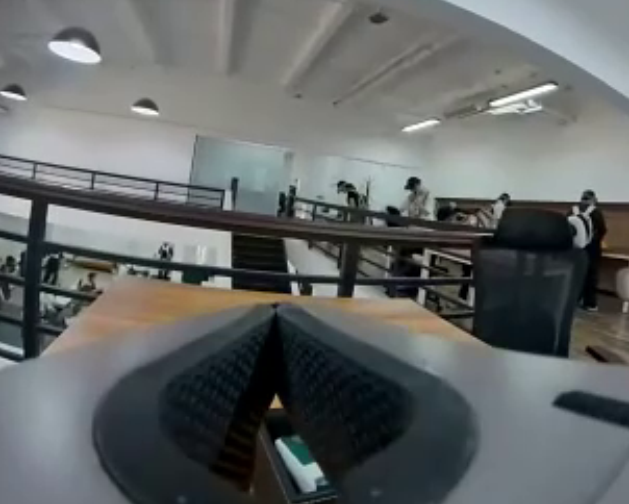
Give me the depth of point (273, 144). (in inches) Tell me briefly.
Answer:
Point (273, 144) appears at a camera distance of 247.3 inches.
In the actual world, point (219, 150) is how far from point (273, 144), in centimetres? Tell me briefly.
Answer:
The Euclidean distance from point (219, 150) to point (273, 144) measures 116.3 centimetres.
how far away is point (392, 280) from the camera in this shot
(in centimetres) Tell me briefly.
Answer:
Point (392, 280) has a depth from the camera of 147.5 centimetres.
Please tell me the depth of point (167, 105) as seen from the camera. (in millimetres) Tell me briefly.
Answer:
In this image, the depth of point (167, 105) is roughly 5325 millimetres.
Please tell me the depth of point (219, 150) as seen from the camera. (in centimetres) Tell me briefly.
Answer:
In camera coordinates, point (219, 150) has a depth of 603.3 centimetres.
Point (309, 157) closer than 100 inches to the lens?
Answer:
no
